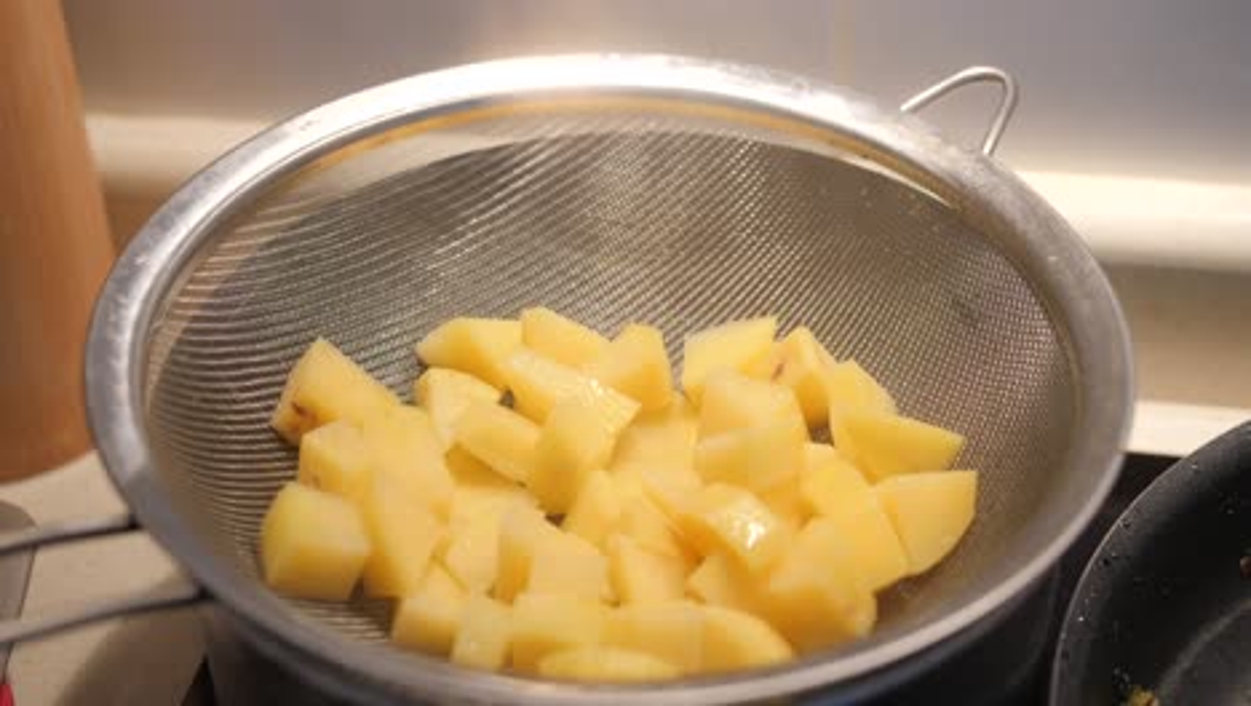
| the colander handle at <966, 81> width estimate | 2.5 cm |
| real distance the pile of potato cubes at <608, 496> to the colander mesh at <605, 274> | 8.6 cm |
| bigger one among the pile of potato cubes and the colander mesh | the colander mesh |
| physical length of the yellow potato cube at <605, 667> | 2.7 cm |
